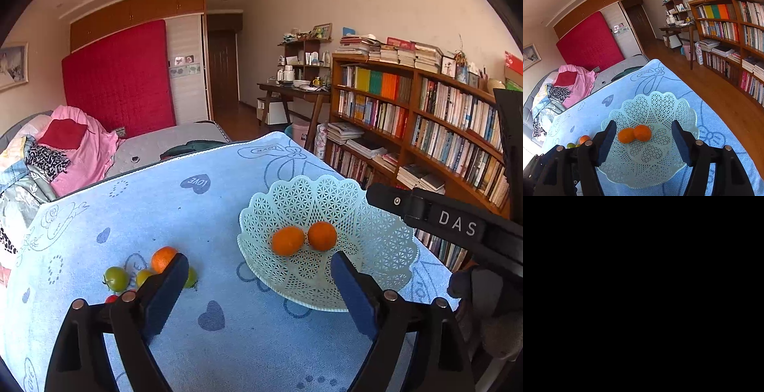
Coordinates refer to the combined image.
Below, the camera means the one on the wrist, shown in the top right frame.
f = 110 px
> How far away does the wooden floor @ (721, 92) sit from the point where this was shot?
a: 1.560 meters
b: 0.695 meters
c: 1.041 meters
d: 0.464 meters
c
> How far away does the pale green lattice basket @ (661, 168) sit from the point where this was shot?
a: 0.293 meters
b: 1.049 meters
c: 0.155 meters
d: 0.555 meters
c
> How far away does the spot at pixel (631, 9) sit from the point where this was shot?
a: 2.723 meters
b: 3.820 meters
b
> How far away does the spot at pixel (590, 56) sit from the point where this was shot?
a: 2.663 meters
b: 1.220 meters
a
> How far away does the spot at pixel (660, 145) sit from the point where this was shot?
a: 0.129 meters
b: 0.316 meters
c: 0.083 meters
d: 0.202 meters
d
> How far away does the spot at pixel (561, 109) sit from the point where this was shot?
a: 0.933 meters
b: 1.381 meters
a
